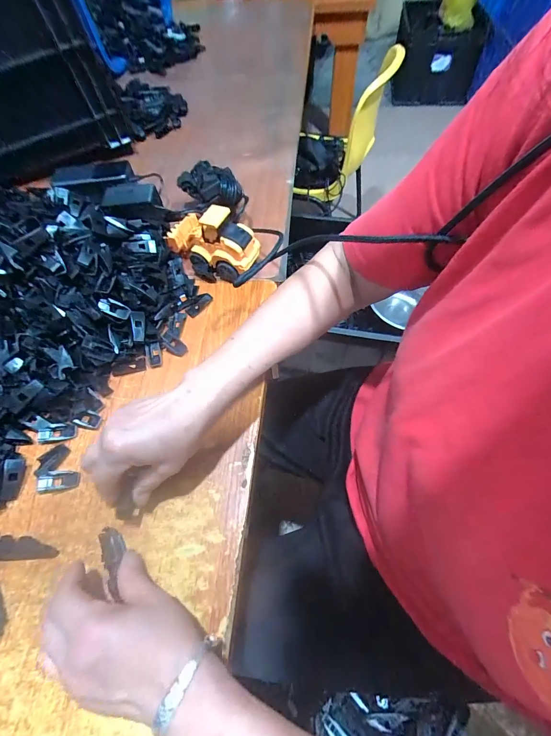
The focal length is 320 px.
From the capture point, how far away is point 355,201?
4.432 ft

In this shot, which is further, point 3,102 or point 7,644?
point 3,102

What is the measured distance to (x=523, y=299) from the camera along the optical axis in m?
0.183

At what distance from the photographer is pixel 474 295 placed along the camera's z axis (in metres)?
0.219

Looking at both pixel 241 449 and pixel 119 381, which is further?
pixel 119 381

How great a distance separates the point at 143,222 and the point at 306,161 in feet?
2.412

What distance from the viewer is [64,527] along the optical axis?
0.336 m

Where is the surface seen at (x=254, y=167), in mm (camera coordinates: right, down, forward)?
(-41, -390, 624)

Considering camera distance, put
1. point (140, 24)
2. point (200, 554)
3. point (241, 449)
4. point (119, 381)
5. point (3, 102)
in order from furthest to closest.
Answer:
1. point (140, 24)
2. point (3, 102)
3. point (119, 381)
4. point (241, 449)
5. point (200, 554)

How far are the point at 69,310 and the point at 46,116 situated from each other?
0.476 m

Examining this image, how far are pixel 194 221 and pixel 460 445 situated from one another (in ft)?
1.496

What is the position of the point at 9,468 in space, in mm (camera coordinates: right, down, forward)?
(-290, 109, 349)

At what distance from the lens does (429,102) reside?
212.6 centimetres

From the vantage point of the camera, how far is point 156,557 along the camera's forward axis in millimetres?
316

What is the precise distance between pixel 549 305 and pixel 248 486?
0.960ft

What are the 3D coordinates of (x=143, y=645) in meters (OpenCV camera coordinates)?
(-0.093, 0.195, 0.226)

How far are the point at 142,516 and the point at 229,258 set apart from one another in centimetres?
33.5

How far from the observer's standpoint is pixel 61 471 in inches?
13.99

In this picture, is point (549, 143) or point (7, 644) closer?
point (549, 143)

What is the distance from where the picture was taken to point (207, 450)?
365 mm

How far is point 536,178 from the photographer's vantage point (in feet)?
0.551

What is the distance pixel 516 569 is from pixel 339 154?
3.885 feet

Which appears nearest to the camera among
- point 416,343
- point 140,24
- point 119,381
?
point 416,343
